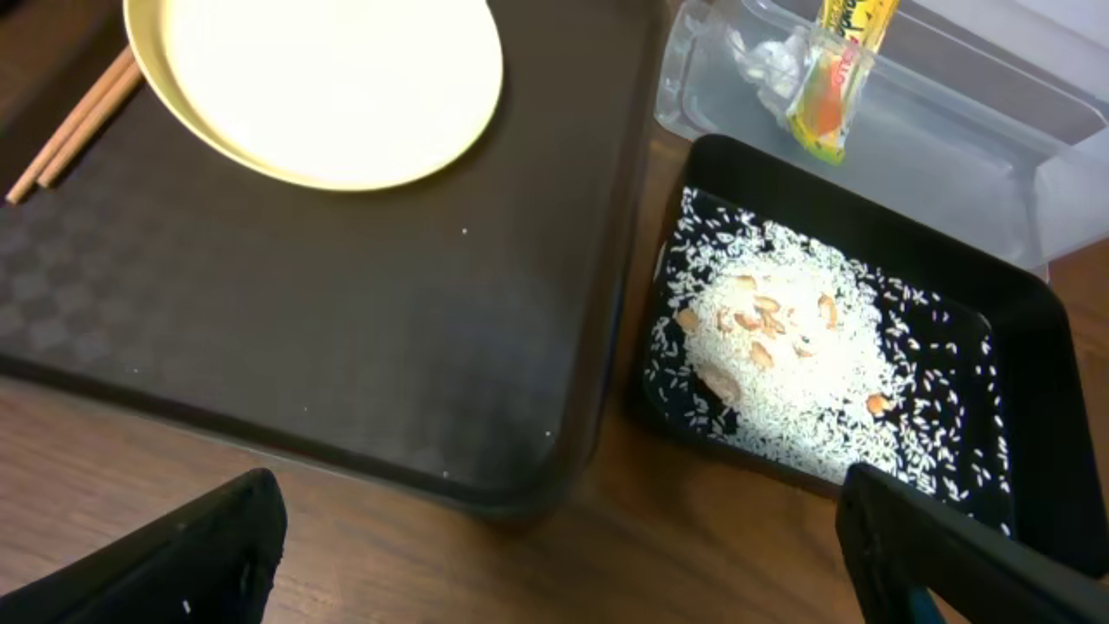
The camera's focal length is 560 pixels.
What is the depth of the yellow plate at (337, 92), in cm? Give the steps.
Physical size ≈ 18.1 cm
Edges: (158, 95), (498, 95)
Size in the image = 498 − 158 = 340 px
Distance = focal length × physical size / size in the image = 560 × 18.1 / 340 = 29.8 cm
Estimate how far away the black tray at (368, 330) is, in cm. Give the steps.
Physical size ≈ 28.1 cm
Edges: (67, 180), (624, 265)
Size in the image = √((624 − 67)² + (265 − 180)²) = 563 px
Distance = focal length × physical size / size in the image = 560 × 28.1 / 563 = 28.0 cm
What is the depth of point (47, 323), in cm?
23.8
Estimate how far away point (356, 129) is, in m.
0.316
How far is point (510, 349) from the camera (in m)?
0.289
